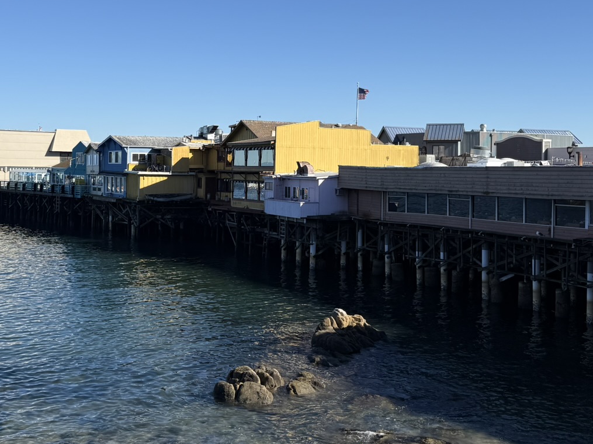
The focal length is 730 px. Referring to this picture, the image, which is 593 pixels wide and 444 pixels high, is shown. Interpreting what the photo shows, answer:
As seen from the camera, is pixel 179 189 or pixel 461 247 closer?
pixel 461 247

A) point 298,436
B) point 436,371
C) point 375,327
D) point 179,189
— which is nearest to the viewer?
point 298,436

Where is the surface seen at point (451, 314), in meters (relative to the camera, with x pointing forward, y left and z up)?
(40.27, -8.18, -4.83)

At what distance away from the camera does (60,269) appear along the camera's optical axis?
186 feet

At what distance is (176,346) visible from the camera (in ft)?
110

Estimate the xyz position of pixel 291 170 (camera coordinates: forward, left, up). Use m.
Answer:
(61.25, 0.45, 4.42)

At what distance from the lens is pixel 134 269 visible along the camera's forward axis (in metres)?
56.4

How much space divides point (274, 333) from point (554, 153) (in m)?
49.7

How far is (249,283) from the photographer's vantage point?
50088 mm

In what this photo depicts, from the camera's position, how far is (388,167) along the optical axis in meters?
48.9

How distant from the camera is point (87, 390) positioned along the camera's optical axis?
89.0 ft

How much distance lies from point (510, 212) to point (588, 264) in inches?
215

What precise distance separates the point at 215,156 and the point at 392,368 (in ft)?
165

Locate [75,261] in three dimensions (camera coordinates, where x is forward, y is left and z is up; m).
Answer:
(60.92, 18.71, -3.34)

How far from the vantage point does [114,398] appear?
2614cm

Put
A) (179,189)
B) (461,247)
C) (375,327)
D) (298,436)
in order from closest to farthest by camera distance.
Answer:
1. (298,436)
2. (375,327)
3. (461,247)
4. (179,189)

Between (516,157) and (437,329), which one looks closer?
(437,329)

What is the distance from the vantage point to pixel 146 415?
2449cm

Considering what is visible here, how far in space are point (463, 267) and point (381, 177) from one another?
814 cm

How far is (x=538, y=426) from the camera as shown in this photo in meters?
24.1

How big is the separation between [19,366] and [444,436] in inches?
680

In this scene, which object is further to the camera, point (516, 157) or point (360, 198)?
point (516, 157)

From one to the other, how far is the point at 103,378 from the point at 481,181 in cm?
2429
